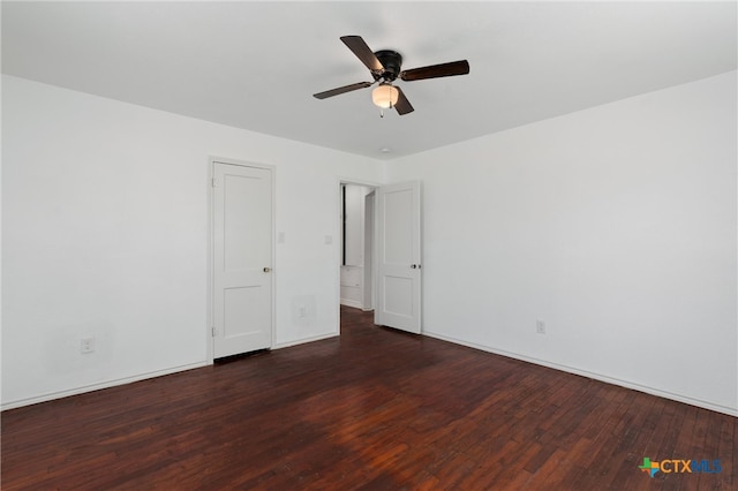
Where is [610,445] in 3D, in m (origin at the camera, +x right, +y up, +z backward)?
(1.55, -1.28, -2.21)

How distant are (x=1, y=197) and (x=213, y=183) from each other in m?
1.60

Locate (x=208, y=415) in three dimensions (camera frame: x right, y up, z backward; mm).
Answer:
(-1210, -1279, -2594)

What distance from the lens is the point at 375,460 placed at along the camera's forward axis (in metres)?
2.05

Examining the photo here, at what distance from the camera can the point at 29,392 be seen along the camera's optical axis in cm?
275

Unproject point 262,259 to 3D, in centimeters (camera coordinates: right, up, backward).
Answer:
(-127, -17, -411)

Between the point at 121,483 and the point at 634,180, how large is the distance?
429 cm

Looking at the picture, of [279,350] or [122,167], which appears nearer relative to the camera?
[122,167]

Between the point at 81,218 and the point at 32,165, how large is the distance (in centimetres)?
51

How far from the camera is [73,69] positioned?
258 centimetres

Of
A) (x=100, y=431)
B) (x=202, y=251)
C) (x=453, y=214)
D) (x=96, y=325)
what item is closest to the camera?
(x=100, y=431)

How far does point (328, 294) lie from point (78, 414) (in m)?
2.74

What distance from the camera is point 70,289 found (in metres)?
2.93

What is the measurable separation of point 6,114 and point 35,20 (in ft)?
3.76

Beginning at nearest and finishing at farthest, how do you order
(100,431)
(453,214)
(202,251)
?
(100,431) → (202,251) → (453,214)

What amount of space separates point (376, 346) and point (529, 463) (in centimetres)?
245

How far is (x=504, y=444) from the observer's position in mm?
2211

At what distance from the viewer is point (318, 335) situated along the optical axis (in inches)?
181

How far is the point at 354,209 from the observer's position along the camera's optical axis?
22.6 ft

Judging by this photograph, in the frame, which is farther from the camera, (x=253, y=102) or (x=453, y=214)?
(x=453, y=214)

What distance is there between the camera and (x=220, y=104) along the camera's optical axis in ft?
10.6

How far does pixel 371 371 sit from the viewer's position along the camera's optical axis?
346 centimetres

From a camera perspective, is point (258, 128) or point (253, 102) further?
point (258, 128)
